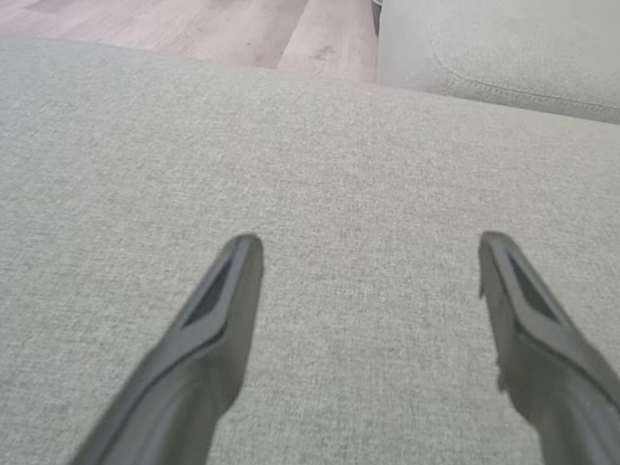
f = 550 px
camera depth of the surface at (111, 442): 0.065 m
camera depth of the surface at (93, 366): 0.195 m
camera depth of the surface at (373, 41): 1.721 m
